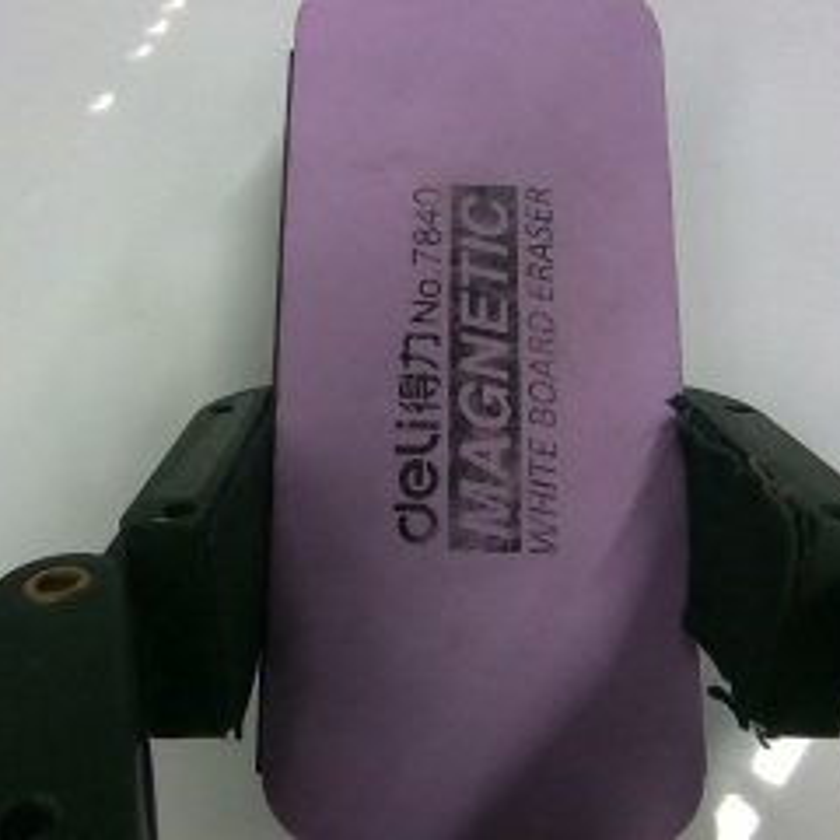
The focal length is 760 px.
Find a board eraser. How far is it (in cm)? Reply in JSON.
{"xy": [484, 712], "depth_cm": 7.5}
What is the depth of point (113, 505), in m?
0.128
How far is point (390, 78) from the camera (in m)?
0.089
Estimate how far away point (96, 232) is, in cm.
13.8
